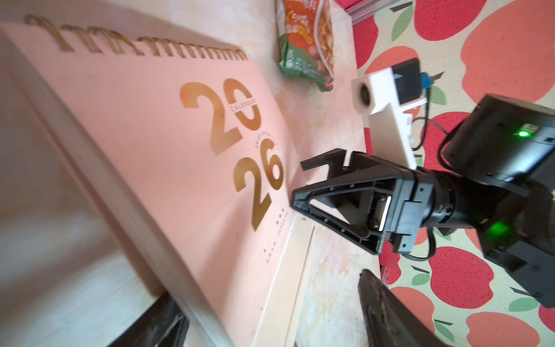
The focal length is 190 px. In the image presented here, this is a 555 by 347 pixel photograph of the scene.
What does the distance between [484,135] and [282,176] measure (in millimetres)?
154

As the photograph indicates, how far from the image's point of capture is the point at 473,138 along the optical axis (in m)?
0.150

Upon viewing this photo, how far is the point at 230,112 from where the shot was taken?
4.86 inches

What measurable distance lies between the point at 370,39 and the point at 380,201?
527 mm

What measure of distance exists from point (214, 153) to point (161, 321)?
0.069 m

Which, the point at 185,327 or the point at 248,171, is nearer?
the point at 185,327

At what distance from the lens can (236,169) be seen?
0.116m

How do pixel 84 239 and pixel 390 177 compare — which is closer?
pixel 84 239

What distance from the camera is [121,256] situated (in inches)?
4.08

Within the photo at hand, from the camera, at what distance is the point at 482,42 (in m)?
0.399

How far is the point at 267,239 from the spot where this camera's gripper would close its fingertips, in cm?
3.9

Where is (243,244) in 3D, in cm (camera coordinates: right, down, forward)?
(-1.8, 4.0, 11.1)

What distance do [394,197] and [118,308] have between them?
185mm

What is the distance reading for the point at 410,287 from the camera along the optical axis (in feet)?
2.068

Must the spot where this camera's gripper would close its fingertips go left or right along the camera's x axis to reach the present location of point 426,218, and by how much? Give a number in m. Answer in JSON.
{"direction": "right", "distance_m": 0.128}

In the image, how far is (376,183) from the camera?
15.4cm

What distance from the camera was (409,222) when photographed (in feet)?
0.503

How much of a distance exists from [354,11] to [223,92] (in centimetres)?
54.0

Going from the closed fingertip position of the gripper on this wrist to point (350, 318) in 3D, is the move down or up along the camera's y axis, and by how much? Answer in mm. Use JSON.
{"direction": "down", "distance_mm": 221}

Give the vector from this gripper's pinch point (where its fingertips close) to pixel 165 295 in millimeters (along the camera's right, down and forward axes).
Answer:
(-43, -4, -19)

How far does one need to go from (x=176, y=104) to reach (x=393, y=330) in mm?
121

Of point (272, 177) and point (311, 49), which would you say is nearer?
point (272, 177)

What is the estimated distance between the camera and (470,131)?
153mm

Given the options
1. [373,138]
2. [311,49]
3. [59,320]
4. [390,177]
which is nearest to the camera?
[59,320]

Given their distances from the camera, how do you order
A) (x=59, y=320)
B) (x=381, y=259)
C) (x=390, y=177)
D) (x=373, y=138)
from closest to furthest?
(x=59, y=320)
(x=390, y=177)
(x=373, y=138)
(x=381, y=259)

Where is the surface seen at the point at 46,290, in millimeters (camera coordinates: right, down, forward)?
(-98, 49, 83)

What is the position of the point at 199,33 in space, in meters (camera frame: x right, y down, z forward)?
(-0.053, -0.092, 0.139)
